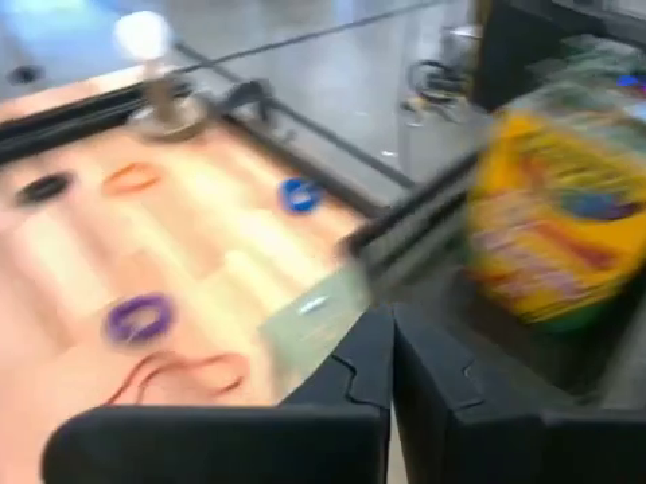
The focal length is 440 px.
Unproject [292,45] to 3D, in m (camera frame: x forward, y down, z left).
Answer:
(3.181, -1.433, 0.215)

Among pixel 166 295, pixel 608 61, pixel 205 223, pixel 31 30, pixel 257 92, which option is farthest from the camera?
pixel 31 30

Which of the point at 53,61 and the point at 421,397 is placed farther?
the point at 53,61

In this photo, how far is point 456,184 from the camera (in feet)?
0.747

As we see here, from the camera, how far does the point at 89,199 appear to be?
0.532 meters

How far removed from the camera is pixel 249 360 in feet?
1.229

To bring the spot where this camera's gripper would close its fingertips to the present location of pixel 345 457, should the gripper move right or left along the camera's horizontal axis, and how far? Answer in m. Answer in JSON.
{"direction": "left", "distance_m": 0.017}

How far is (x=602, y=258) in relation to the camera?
0.169 m

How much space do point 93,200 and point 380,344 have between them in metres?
0.538

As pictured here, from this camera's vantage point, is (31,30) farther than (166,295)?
Yes

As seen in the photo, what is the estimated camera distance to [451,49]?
108.92 inches

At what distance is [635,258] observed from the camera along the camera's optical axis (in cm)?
16.3

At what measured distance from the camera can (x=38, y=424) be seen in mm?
339

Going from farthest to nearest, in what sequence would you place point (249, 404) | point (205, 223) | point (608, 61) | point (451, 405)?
point (205, 223) > point (249, 404) > point (608, 61) > point (451, 405)

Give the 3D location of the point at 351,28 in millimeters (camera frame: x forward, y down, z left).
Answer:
(3412, -1681, -232)

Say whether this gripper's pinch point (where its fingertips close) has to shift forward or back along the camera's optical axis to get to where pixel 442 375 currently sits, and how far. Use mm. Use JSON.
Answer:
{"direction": "back", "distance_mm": 42}

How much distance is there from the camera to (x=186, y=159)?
594mm

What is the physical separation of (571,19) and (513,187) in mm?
2259

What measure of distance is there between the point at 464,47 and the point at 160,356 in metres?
2.865

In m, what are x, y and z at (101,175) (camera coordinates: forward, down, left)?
(0.568, -0.084, 0.278)

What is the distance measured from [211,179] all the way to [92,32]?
3.127 meters

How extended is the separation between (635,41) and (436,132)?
99.0cm

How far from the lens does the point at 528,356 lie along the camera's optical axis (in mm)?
203

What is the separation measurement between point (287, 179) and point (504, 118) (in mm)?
385

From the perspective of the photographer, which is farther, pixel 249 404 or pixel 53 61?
pixel 53 61

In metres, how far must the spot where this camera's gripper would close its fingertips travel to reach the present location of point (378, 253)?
0.089

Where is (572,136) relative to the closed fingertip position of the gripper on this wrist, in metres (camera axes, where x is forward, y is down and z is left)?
(0.050, -0.059, -0.077)
